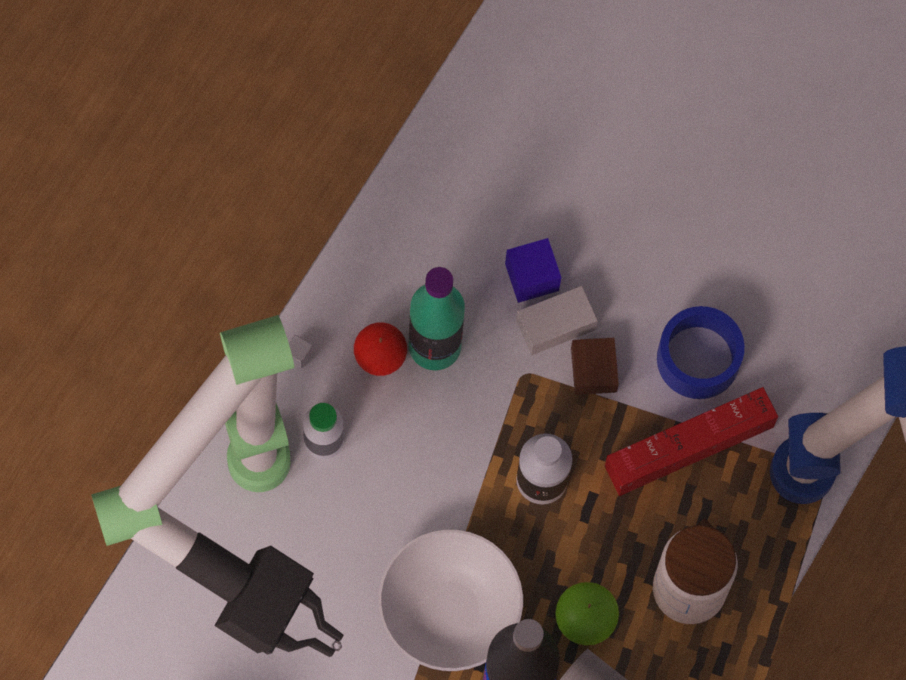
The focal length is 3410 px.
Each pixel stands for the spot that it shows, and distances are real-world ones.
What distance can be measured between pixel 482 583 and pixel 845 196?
625 mm

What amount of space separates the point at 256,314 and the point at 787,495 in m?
1.161

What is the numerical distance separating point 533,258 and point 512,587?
379 mm

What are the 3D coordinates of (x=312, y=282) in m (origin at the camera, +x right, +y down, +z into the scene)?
(-0.160, -0.066, 3.888)

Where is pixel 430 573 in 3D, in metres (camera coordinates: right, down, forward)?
(-0.025, 0.258, 3.780)

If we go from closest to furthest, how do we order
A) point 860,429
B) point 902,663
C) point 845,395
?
point 860,429 < point 845,395 < point 902,663

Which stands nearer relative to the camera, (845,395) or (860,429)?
(860,429)

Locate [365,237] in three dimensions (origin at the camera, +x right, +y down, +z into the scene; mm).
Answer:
(-101, -117, 3906)

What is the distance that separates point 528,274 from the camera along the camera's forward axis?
384.5 cm

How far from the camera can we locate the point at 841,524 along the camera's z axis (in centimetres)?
467.7

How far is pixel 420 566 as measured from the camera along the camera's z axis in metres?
3.773

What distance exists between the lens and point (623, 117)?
395.9cm

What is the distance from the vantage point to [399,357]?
150.32 inches

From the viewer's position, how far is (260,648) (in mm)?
3392

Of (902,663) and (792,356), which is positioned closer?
(792,356)

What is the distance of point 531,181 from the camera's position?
393.2 cm

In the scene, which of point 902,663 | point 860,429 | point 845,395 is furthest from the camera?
point 902,663

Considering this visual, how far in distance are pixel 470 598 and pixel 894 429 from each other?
1.125m

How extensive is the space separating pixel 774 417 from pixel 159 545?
79.3cm

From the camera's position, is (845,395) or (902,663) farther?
(902,663)

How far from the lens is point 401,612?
3759mm

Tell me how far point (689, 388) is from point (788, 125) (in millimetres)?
355

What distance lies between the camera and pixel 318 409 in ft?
12.268
